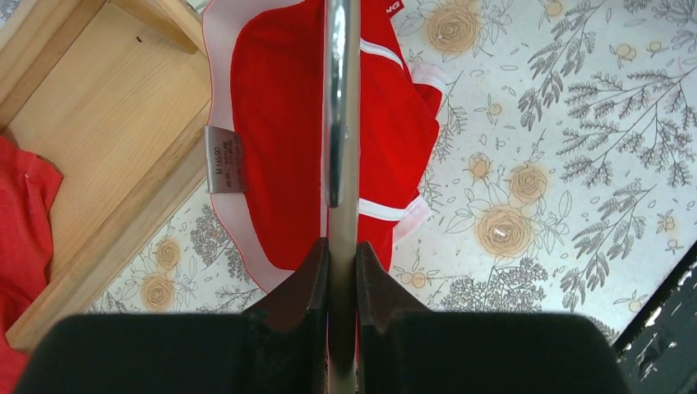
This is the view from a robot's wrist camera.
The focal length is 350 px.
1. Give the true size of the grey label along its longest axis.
about 32 mm
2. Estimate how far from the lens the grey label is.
about 175 mm
